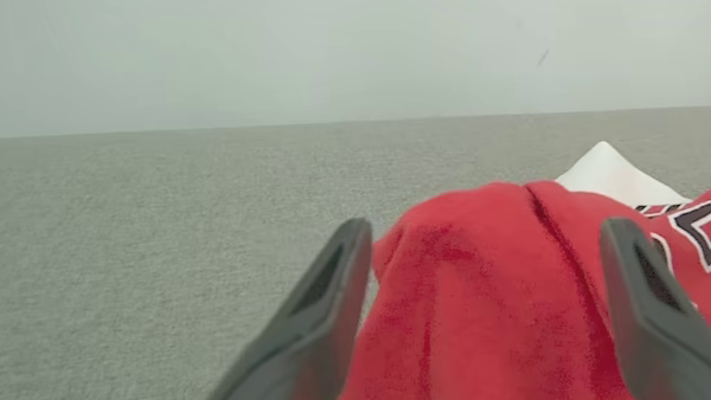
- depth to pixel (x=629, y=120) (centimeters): 41.7
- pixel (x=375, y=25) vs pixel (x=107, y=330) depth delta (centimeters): 30.4
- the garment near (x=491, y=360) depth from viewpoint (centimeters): 12.3
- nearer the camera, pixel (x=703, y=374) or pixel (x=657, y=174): pixel (x=703, y=374)
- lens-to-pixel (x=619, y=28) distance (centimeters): 56.5
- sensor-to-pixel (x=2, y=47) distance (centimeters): 52.3
